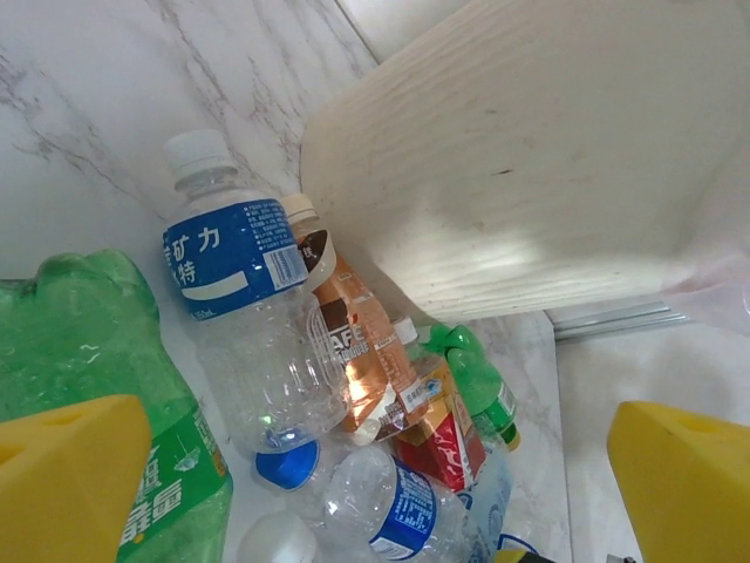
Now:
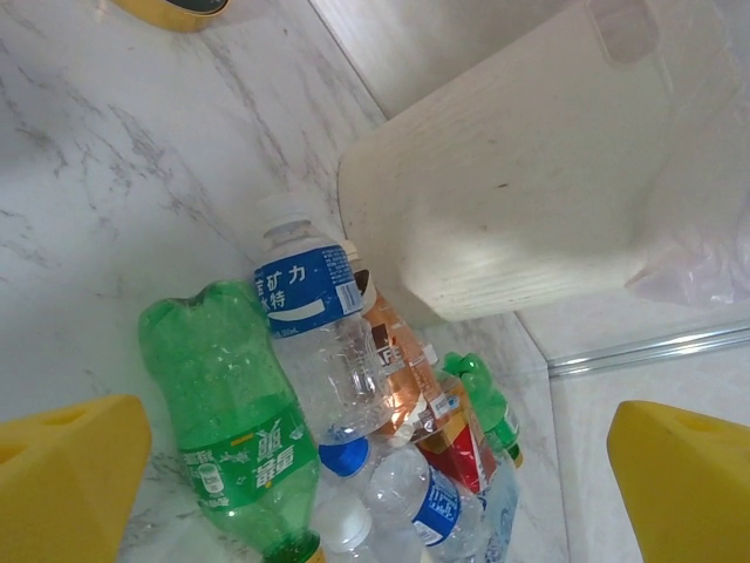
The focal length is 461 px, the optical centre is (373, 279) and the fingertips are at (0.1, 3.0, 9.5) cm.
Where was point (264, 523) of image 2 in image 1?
out of view
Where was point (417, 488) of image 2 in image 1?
[380, 499]
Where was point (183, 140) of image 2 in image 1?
[60, 60]
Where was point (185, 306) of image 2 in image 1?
[8, 293]
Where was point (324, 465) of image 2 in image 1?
[260, 479]
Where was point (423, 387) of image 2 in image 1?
[392, 375]
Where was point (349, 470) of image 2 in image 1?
[293, 483]
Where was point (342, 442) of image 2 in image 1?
[282, 450]
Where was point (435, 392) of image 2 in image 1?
[407, 379]
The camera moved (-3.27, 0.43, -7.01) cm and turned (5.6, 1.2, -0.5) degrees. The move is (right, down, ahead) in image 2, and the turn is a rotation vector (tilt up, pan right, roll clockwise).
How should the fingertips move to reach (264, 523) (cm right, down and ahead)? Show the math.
Match in image 1: out of view, so can't triangulate
Depth: about 21.1 cm
Right of the camera: about -5.1 cm
Down from the camera: about 11.3 cm
From the fingertips = (right, down, depth) - fingertips = (-5.1, 11.3, 21.1) - (0.1, 3.0, 9.5) = (-5.2, 8.3, 11.6) cm
Would closing now pinch that exact spot? no
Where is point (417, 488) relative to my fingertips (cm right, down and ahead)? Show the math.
Match in image 1: (380, 499)
Lens distortion: small
Corrected for the turn = (380, 499) rotated by (-5.6, -1.2, 0.5) degrees = (368, 557)
Disparity in y = 557 - 488 = 69 px
Pixels from centre = 557 - 279 = 278 px
Depth = (focal length * move down - pixels from centre * move ahead) / disparity = (461 * 0.43 - 278 * (-7.01)) / 69 = (198.23 - (-1948.78)) / 69 = 2147.01 / 69 = 31.1 cm
Right of the camera: about 3.0 cm
Down from the camera: about 14.3 cm
From the fingertips = (right, down, depth) - fingertips = (3.0, 14.3, 31.1) - (0.1, 3.0, 9.5) = (2.9, 11.3, 21.6) cm
Would closing now pinch that exact spot? no
